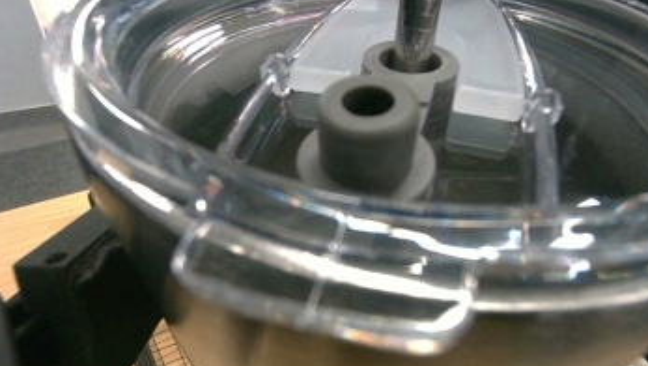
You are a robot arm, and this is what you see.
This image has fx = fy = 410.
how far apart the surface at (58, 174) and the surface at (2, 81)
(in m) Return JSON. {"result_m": 0.39}
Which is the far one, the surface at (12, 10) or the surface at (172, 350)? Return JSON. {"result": "surface at (12, 10)"}
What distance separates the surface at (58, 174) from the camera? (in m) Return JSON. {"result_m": 1.40}
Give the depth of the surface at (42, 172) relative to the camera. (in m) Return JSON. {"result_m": 1.40}
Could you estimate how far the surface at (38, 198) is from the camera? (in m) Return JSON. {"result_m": 1.30}
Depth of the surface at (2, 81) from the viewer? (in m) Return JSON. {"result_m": 1.46}
